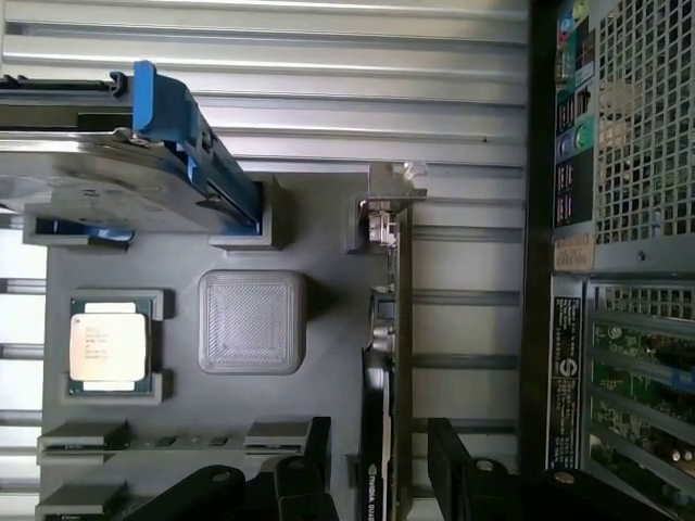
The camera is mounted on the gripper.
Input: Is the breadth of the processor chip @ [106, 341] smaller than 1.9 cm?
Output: nope
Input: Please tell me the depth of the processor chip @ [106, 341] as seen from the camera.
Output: approx. 23.1 cm
